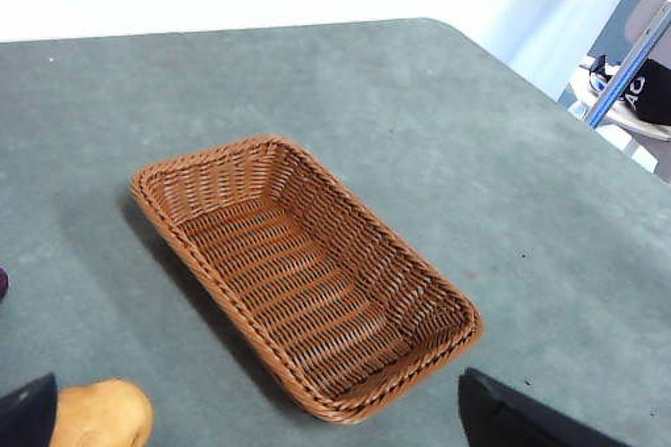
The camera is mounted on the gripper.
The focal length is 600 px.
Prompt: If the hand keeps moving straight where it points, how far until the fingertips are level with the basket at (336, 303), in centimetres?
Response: Looks like 39.1 centimetres.

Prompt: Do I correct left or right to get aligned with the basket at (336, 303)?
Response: Right, that's it.

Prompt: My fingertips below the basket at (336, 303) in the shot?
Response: Yes.

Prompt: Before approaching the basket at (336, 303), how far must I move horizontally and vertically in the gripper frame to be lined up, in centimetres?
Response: Move the gripper 7.0 centimetres to the right and 14.9 centimetres down.

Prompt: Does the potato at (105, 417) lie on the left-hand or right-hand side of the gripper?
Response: Looks like left.

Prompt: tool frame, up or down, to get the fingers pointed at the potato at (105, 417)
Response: In the gripper's own frame, the vertical direction toward the potato at (105, 417) is down.

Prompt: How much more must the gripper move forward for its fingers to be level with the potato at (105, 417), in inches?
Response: Close to 8.0 inches.

